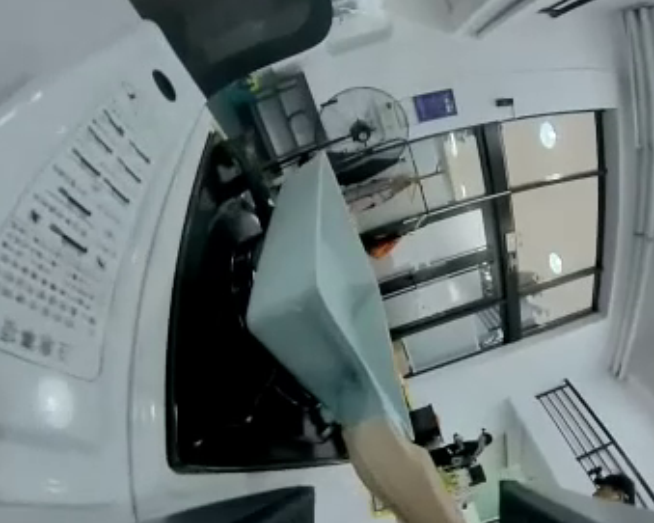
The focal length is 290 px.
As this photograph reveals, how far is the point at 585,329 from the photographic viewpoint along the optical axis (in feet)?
12.155

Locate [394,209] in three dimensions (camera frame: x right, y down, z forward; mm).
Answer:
(791, -651, 3570)

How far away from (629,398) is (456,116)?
5.580m

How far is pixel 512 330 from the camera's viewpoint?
410.7cm

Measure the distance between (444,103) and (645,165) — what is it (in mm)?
2898

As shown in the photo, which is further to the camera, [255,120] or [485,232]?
[485,232]

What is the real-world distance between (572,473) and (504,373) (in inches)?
81.17

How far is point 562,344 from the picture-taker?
384.9 cm

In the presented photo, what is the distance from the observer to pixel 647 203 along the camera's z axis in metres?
2.671

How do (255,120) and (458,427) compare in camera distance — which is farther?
(458,427)

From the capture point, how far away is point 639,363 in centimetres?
314.7

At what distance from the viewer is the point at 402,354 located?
12.774 ft

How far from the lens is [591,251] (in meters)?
3.668

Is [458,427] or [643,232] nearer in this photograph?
[643,232]

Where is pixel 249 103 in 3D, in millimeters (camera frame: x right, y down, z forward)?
(-789, -1554, 2939)

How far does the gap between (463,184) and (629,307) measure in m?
3.660

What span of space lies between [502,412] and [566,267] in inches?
122.02

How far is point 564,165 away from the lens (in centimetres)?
329.2

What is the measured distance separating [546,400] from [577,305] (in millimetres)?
1924

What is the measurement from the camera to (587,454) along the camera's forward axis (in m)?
2.632

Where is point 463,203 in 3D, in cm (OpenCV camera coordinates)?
(168.1, -81.0, 352.2)
